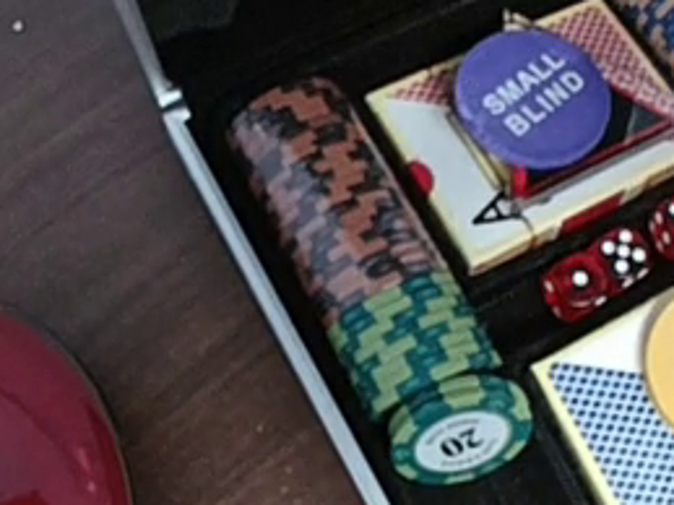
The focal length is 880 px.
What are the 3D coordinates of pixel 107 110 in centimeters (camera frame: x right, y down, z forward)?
(-8.1, -5.1, 30.2)

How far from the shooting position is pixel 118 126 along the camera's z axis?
0.984ft

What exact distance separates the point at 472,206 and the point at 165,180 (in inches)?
4.09

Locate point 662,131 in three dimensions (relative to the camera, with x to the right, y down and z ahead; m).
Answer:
(0.101, -0.039, 0.259)

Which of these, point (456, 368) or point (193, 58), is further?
point (193, 58)

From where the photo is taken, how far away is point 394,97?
27.1 centimetres

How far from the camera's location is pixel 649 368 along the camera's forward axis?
232 millimetres

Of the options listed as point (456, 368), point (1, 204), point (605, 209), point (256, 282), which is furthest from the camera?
point (1, 204)

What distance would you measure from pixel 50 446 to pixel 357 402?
95 mm

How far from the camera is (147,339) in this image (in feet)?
0.889

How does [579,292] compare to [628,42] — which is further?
[628,42]

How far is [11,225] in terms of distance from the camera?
288mm

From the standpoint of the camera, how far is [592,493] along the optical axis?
0.226 m

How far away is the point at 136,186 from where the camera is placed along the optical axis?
0.953 feet

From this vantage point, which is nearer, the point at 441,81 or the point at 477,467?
the point at 477,467

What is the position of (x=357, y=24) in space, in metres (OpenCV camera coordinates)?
(0.007, -0.070, 0.264)

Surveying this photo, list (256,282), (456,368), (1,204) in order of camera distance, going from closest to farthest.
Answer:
1. (456,368)
2. (256,282)
3. (1,204)

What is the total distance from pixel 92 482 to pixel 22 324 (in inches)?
2.13

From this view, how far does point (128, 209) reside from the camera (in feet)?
0.945

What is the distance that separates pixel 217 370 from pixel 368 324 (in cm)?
6.2

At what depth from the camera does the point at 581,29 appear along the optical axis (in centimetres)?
27.7

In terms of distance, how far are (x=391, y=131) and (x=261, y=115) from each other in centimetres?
4.2

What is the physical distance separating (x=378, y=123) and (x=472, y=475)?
10.9 cm
